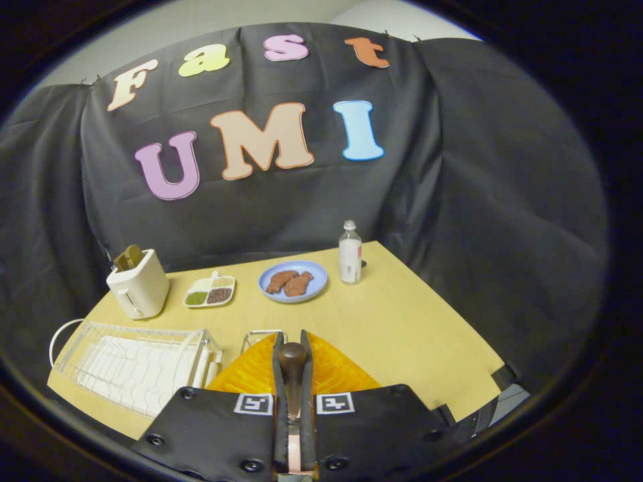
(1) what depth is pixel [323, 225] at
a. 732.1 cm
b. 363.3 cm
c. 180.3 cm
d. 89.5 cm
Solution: d
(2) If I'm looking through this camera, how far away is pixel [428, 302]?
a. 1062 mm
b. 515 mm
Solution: b
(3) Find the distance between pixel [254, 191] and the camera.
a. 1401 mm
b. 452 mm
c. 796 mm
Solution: c
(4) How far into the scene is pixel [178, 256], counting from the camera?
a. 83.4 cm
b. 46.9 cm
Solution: a
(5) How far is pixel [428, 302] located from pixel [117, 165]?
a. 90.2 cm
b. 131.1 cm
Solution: b
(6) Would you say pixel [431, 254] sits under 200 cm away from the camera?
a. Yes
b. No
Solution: a
